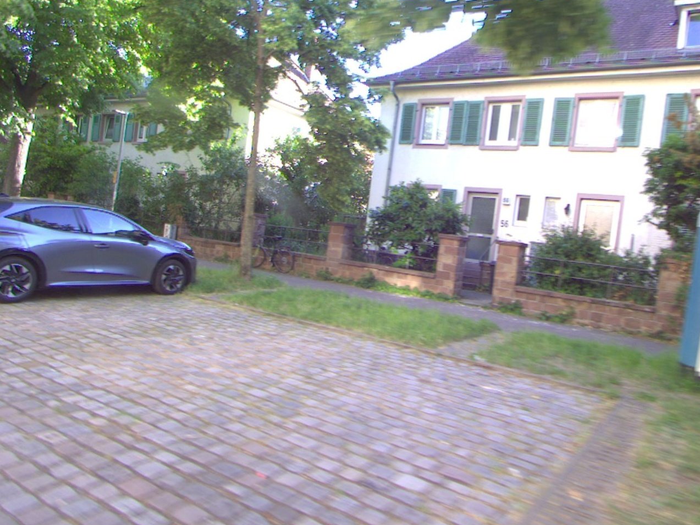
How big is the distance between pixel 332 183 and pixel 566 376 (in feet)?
24.6

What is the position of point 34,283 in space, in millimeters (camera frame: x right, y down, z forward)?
(-4424, 287, 8101)

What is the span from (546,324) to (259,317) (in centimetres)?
579

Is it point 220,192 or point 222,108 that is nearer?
point 222,108

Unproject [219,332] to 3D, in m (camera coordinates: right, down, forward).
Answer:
(-1.71, 0.89, 7.38)

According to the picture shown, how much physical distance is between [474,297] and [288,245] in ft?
19.8

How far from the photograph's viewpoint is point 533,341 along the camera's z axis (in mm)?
8045

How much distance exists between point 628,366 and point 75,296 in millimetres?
8415

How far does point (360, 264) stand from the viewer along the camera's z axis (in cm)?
1423

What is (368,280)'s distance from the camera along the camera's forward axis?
13.9 m

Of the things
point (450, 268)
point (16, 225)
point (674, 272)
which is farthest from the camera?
point (450, 268)

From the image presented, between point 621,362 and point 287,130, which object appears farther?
point 287,130

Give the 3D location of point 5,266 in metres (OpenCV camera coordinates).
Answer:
(-4.61, 0.05, 7.78)

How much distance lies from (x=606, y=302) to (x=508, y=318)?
1.97 meters

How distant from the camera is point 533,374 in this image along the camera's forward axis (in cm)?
656

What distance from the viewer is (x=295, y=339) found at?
24.2 feet

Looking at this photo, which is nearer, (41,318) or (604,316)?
(41,318)

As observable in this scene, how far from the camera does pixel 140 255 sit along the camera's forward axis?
946cm

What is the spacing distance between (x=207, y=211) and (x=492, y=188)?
9874mm

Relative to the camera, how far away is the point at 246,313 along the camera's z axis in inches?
357

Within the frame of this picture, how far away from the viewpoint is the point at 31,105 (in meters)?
18.4

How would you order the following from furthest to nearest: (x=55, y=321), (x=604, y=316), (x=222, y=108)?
(x=222, y=108) > (x=604, y=316) > (x=55, y=321)

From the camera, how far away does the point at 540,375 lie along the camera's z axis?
6.53 metres
